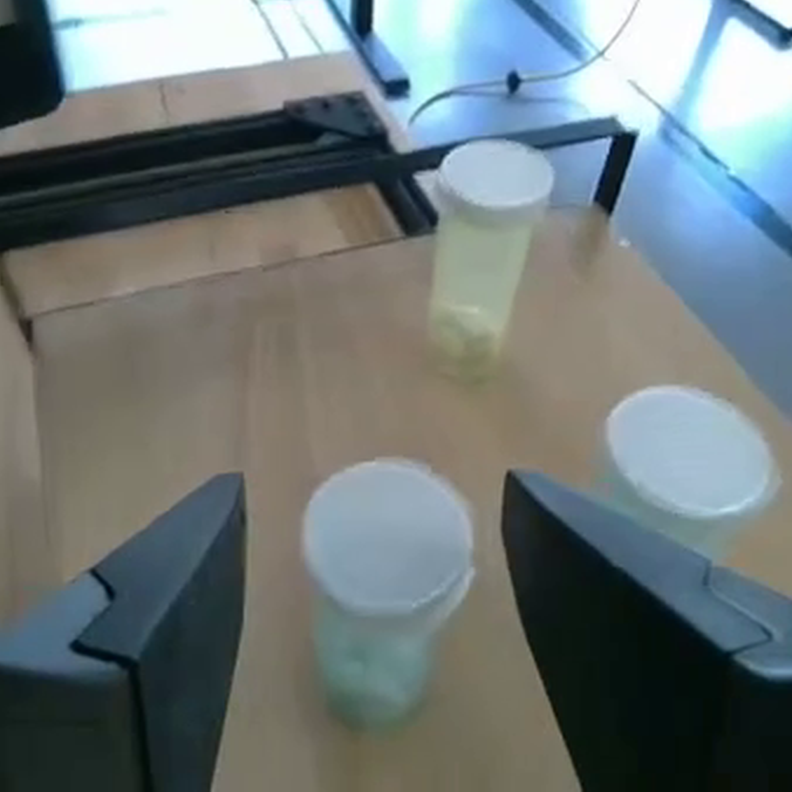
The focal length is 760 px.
Does the width of the white cap at pixel column 687, row 451 exceed 5 centimeters?
=> no
What is the depth value of the white cap at pixel column 687, row 451? Answer in cm. Roughly is fine.
=> 13 centimeters, roughly.
